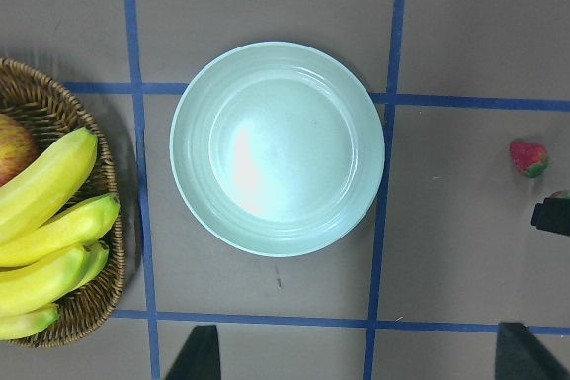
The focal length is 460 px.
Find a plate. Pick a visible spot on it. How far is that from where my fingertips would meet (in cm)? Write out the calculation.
Where the fingertips would meet: pixel (357, 333), depth ≈ 15.9 cm
Plate: pixel (278, 138), depth ≈ 43.8 cm
Forward = object depth − fingertip depth = 43.8 − 15.9 = 27.9 cm
Right of the fingertips ≈ -5.5 cm
Down from the fingertips ≈ -11.8 cm
Straight-line distance = √(forward² + right² + down²) = √(27.9² + (-5.5)² + (-11.8)²) = 30.8 cm
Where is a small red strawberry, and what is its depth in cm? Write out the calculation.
Location: (529, 157)
Opposite edges: (529, 143), (529, 177)
Size in the image = 177 − 143 = 34 px
True size ≈ 3.1 cm
Distance = focal length × true size / size in the image = 460 × 3.1 / 34 = 41.9 cm
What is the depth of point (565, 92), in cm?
43.2
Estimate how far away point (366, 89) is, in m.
0.432
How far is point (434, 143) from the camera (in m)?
0.446
